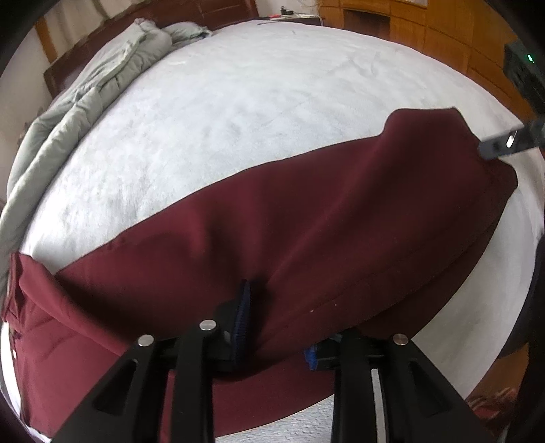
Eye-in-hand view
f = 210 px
the point at (240, 149) depth (from camera) (cm) = 21
the point at (232, 226) depth (from camera) (cm) = 14
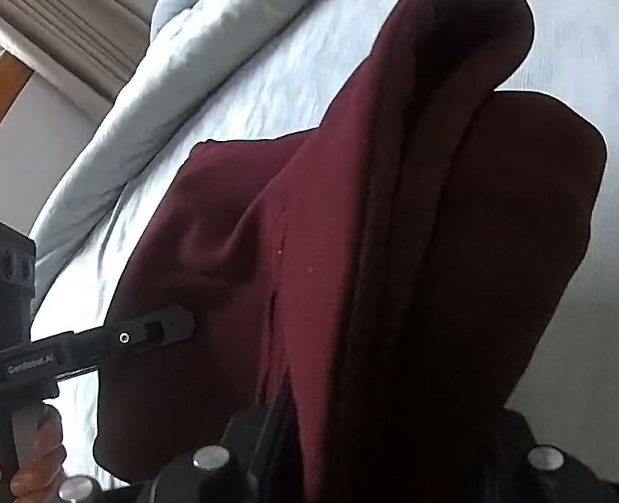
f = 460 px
the point at (22, 115) depth (from camera) (cm) = 131
the point at (456, 368) depth (from camera) (cm) = 9
